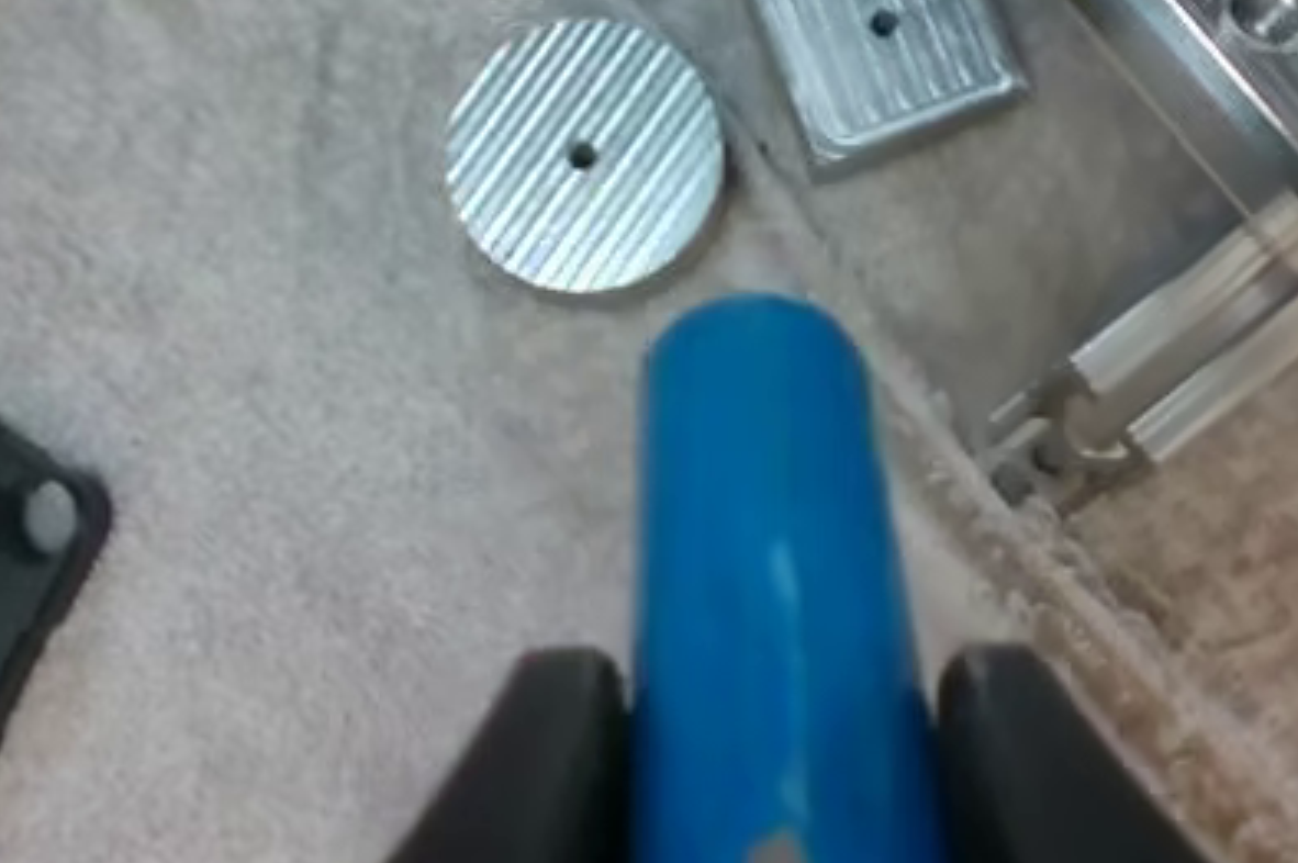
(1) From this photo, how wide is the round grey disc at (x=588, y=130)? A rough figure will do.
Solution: 0.05 m
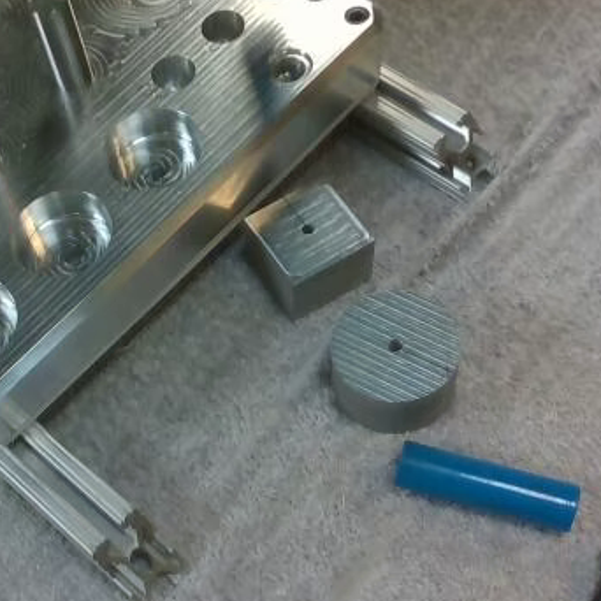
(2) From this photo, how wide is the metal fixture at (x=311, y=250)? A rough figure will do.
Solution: 0.05 m
